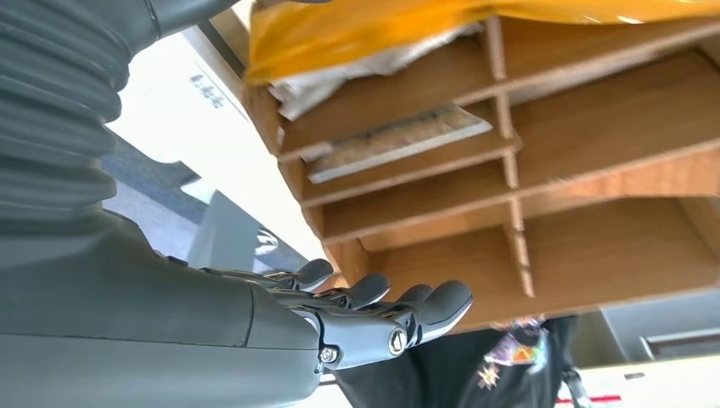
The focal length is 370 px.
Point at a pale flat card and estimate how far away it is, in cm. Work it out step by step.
Position in the image: (399, 144)
Edges: (314, 165), (476, 116)
Apparent size = sqrt((476 - 314)^2 + (165 - 116)^2) = 169 px
Actual size ≈ 7.9 cm
Distance from the camera = focal length * actual size / apparent size = 370 * 7.9 / 169 = 17.3 cm
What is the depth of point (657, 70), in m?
0.173
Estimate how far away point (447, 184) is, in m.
0.186
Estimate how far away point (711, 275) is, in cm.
19.2
